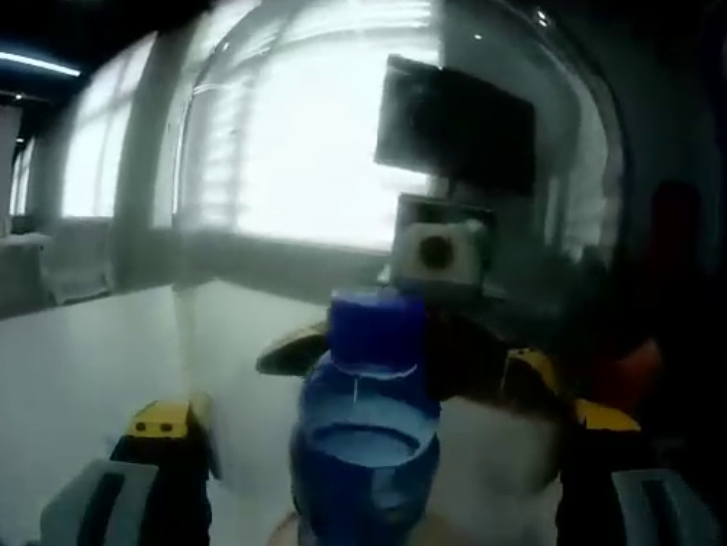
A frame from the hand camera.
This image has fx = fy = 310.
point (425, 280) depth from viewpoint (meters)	0.22
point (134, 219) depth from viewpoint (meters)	1.77
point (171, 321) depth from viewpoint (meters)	0.64
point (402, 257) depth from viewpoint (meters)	0.23
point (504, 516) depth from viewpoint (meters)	0.20
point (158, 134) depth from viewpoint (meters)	1.69
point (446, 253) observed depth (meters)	0.22
